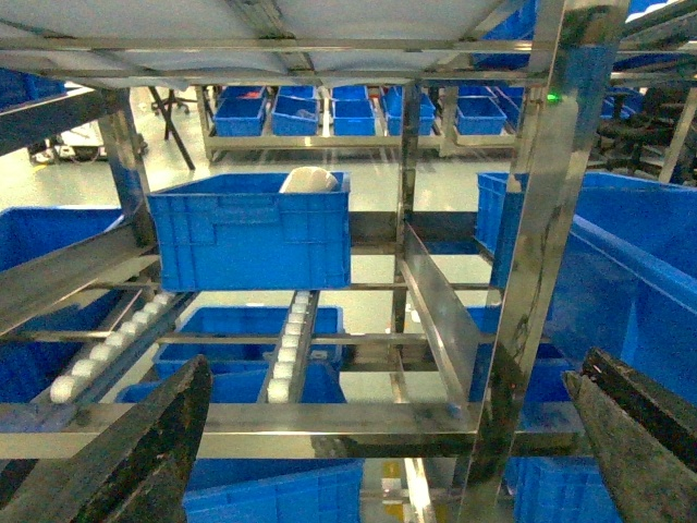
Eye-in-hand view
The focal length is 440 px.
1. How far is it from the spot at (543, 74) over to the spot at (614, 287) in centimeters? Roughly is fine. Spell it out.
twenty-two centimetres
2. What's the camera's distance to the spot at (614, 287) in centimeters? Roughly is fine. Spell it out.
forty-one centimetres
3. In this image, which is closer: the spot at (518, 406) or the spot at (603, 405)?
the spot at (603, 405)
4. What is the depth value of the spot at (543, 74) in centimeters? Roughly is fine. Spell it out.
twenty-seven centimetres
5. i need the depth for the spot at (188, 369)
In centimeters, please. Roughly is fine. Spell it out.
nine centimetres
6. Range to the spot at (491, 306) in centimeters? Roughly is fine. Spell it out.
forty centimetres
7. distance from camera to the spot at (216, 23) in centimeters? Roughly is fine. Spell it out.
forty-one centimetres
